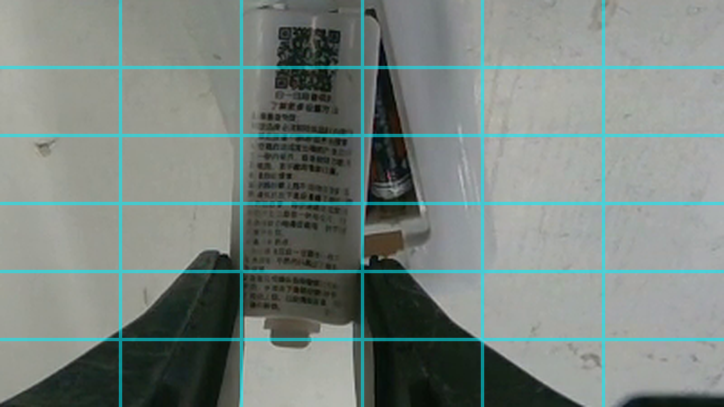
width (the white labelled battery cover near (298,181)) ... 2.1 cm
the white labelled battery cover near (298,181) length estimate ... 5.5 cm
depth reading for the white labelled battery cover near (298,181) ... 13.9 cm
